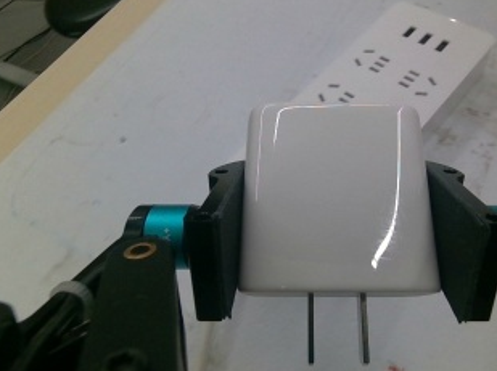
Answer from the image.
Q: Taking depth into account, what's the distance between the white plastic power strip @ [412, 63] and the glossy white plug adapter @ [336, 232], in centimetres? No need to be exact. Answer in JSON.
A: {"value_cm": 20}
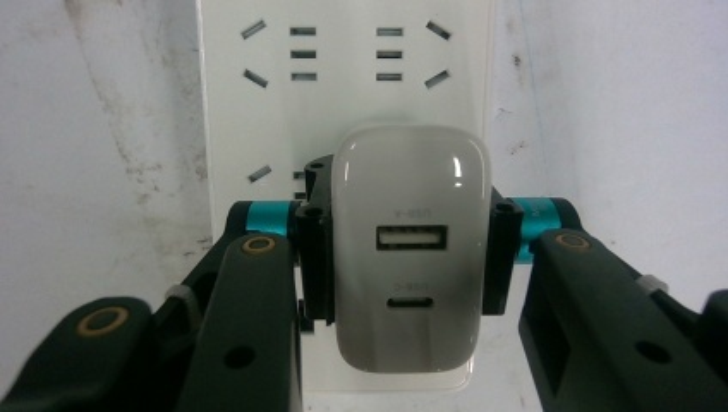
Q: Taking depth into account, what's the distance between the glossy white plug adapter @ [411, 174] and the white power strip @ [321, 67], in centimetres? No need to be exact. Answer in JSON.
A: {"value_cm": 5}
